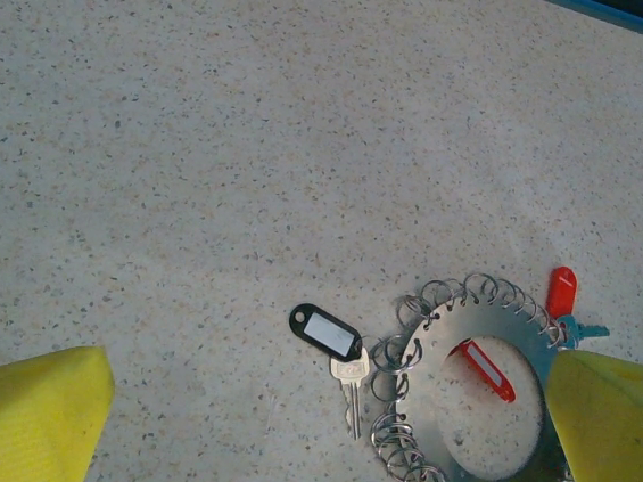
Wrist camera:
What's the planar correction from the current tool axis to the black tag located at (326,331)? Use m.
0.001 m left / 0.117 m down
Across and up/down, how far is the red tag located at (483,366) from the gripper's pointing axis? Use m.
0.101 m right / 0.148 m down
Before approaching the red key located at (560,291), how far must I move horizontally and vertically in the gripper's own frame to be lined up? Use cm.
17.5 cm right / 13.4 cm down
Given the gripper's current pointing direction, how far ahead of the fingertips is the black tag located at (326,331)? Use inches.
5.5 in
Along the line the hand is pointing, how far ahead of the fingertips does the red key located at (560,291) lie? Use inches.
8.0 in
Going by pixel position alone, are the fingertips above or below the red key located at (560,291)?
below
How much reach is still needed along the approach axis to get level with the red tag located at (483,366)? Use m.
0.143 m
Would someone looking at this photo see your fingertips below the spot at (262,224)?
yes
